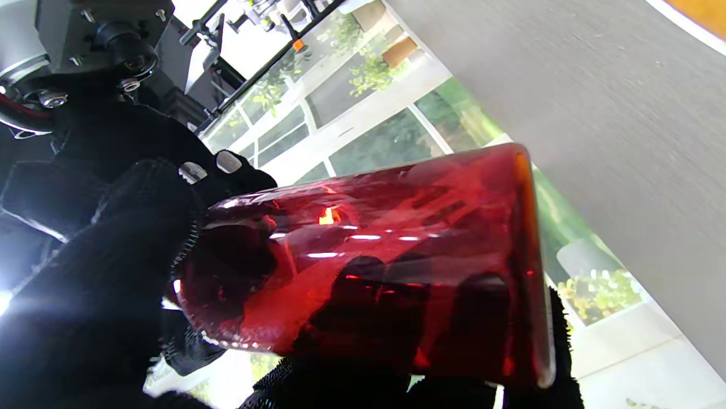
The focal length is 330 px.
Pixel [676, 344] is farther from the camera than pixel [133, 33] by 23.8 cm.
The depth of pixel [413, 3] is 60.0 cm.
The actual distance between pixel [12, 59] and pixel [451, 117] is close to 58.9 cm.
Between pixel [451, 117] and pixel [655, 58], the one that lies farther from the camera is pixel [451, 117].
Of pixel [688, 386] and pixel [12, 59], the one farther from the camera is pixel [688, 386].
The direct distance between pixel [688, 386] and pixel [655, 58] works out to 36.1 cm.
